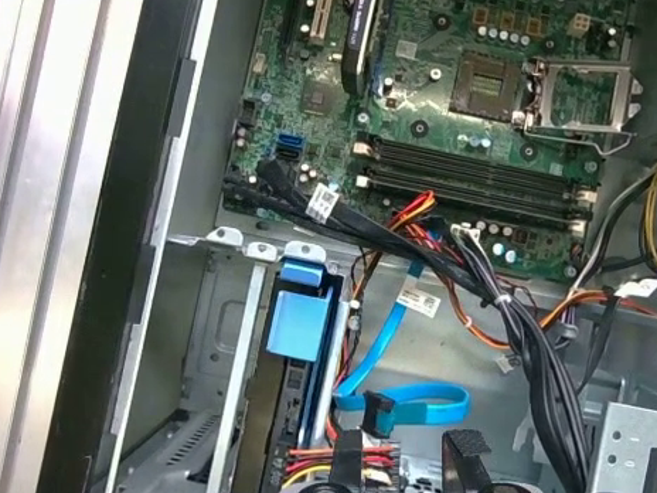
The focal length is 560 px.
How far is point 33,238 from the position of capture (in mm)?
408

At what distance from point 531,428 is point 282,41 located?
29.0 centimetres

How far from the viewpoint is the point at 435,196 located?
35.4cm

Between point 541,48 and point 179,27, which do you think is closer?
point 179,27

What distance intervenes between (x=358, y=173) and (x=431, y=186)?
0.156ft

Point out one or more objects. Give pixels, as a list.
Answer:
- blue data cable [374, 354]

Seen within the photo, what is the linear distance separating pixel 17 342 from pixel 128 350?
8.93 inches

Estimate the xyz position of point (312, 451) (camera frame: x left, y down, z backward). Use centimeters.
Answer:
(0.6, 8.5, -23.6)

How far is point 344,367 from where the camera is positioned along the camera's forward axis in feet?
1.03

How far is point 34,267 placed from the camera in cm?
40.8

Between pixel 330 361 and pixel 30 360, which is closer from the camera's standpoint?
pixel 330 361

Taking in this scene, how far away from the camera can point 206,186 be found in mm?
350

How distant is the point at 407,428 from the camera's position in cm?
38.9

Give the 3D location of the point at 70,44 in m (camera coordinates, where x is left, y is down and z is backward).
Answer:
(0.182, -0.143, -0.407)

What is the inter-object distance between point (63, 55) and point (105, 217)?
0.799 ft

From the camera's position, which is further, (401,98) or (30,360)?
(30,360)

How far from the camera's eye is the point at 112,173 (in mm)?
224

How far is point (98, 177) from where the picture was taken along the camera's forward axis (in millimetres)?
405
